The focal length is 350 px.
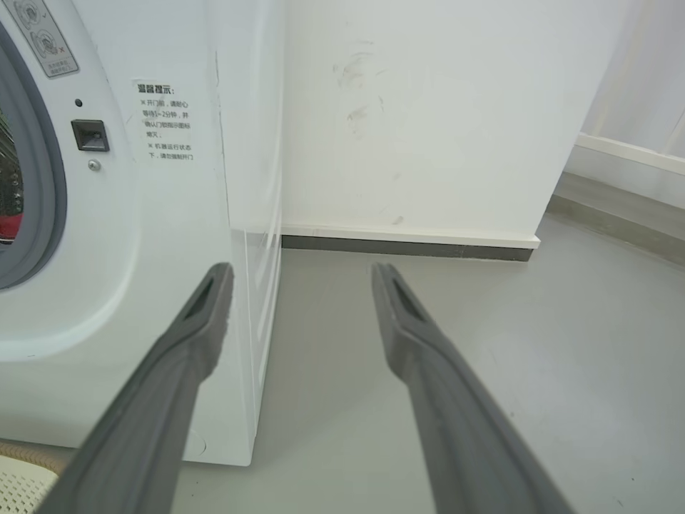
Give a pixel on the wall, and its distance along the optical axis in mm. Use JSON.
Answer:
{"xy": [412, 106], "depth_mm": 789}

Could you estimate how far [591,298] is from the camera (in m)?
0.94

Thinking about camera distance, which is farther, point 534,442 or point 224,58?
point 534,442

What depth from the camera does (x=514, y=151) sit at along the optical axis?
85.3cm

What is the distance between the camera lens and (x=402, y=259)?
97.8cm

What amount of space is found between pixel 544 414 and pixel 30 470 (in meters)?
0.76

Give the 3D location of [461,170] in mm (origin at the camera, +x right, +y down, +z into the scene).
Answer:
(278, -205, 874)

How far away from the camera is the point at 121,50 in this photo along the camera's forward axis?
18.5cm

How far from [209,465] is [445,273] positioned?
0.70m

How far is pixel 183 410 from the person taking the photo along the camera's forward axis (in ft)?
0.22

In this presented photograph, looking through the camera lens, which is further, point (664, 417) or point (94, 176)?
point (664, 417)

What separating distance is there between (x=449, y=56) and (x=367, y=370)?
2.130 ft

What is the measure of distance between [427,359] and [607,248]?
1318mm

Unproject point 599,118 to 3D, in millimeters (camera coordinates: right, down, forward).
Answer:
(892, -486, 1317)

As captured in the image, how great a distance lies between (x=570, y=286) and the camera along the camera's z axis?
0.97 metres

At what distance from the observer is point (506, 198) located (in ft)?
3.01

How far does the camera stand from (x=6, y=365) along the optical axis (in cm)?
34.2

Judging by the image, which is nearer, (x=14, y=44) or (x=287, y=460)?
(x=14, y=44)
